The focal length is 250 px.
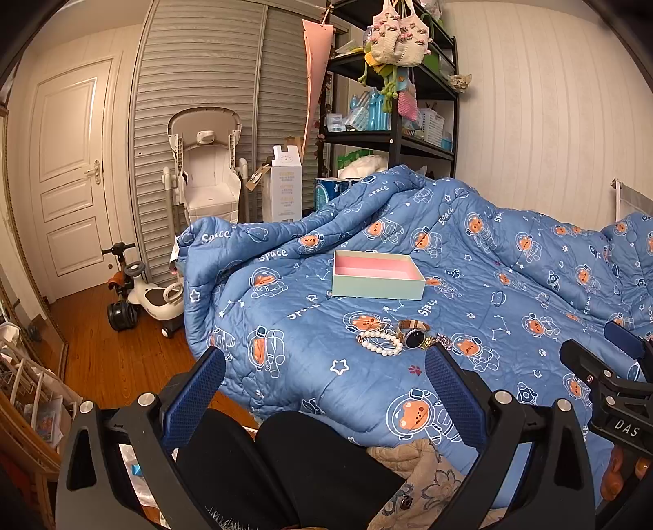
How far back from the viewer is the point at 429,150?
1.14 metres

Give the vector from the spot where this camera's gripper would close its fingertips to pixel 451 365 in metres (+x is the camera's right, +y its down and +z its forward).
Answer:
(0.050, 0.002, -0.044)

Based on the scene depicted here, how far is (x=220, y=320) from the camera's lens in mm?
470

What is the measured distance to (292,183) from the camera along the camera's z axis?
87.4 centimetres

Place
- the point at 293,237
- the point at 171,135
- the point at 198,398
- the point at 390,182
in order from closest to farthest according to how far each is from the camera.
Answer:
the point at 198,398 < the point at 293,237 < the point at 390,182 < the point at 171,135

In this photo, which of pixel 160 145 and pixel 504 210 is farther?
pixel 160 145

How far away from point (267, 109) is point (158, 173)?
3.017 feet

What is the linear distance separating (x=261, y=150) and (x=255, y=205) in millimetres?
441

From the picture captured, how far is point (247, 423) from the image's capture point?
803 mm

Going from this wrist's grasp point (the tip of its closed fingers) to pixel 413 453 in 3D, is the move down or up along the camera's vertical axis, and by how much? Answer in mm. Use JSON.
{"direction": "down", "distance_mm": 162}

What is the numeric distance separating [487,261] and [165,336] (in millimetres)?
1505

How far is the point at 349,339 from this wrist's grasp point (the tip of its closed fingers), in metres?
0.28

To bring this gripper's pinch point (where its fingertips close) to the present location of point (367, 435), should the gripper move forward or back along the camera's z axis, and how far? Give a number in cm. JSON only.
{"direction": "forward", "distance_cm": 13.6}

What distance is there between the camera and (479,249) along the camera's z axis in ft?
2.23

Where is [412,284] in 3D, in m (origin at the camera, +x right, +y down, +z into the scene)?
(0.183, 0.020, 0.506)

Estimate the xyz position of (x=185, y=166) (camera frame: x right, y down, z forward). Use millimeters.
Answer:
(-852, -661, 1246)

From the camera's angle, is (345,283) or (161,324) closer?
(345,283)

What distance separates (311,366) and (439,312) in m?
0.30

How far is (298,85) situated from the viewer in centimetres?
160.0

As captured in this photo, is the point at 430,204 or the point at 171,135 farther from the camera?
the point at 171,135

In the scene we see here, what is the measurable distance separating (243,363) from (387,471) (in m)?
0.32

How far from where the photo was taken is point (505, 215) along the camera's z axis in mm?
686

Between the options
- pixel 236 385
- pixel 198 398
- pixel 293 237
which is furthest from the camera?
pixel 293 237

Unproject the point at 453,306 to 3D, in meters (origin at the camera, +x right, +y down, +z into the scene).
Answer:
(0.283, 0.072, 0.504)

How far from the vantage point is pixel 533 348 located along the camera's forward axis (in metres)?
0.36

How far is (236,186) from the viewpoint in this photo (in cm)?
140.8

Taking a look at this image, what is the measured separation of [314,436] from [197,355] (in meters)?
0.32
